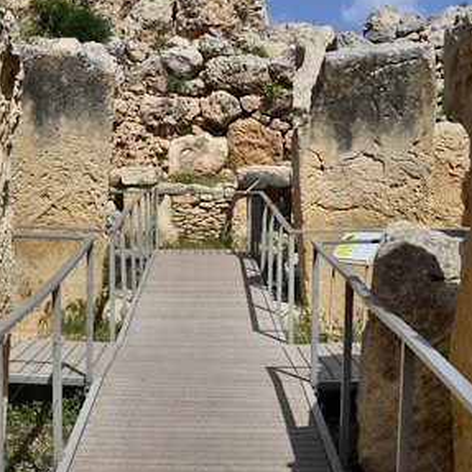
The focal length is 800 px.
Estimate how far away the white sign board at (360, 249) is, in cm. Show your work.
Opposite edges: (334, 247), (377, 247)
Actual size ≈ 35.4 cm
Size in the image = 377 - 334 = 43 px
Distance from the camera = focal length × actual size / size in the image = 800 × 35.4 / 43 = 658.6 cm
